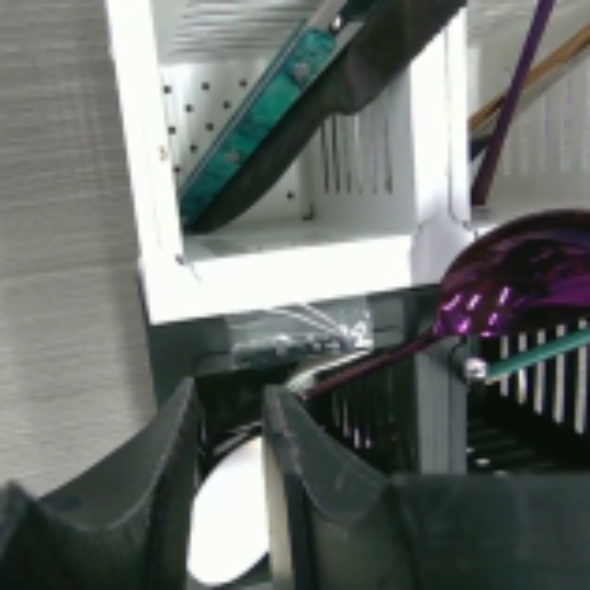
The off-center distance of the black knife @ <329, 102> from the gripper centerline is 3.1 centimetres to the right.
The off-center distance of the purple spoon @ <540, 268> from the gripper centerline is 8.0 centimetres to the right.
